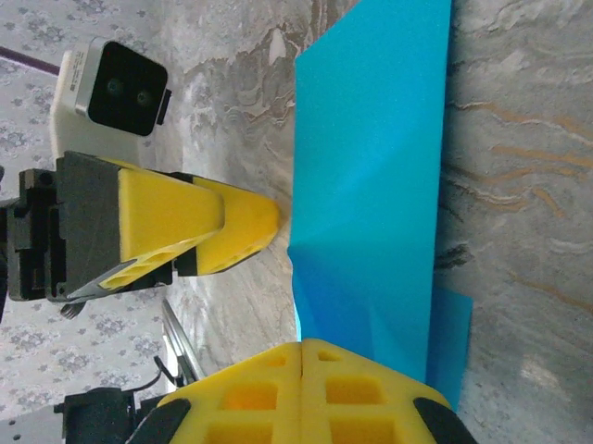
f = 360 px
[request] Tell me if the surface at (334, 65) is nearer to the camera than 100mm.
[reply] No
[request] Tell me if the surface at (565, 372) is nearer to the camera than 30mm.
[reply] No
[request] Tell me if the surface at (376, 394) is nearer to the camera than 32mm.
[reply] No
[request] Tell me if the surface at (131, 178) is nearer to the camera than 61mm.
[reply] No
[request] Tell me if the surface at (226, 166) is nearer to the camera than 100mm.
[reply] No
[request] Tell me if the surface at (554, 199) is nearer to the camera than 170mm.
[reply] Yes
